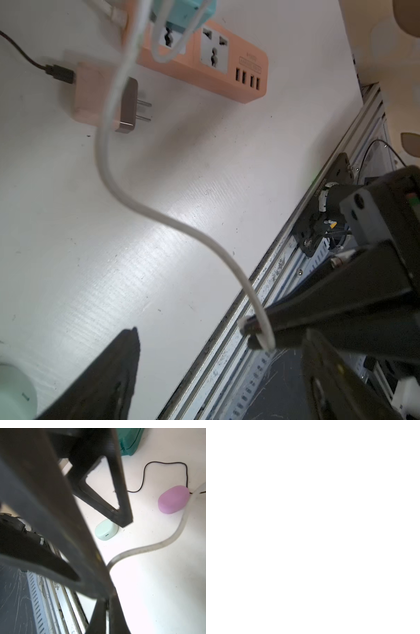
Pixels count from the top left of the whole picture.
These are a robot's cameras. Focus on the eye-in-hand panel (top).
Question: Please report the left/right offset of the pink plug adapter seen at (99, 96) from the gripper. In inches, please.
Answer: Left: 4 in.

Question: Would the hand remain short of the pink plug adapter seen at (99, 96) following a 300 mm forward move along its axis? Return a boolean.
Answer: False

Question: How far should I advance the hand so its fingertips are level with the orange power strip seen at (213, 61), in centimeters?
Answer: 21 cm.

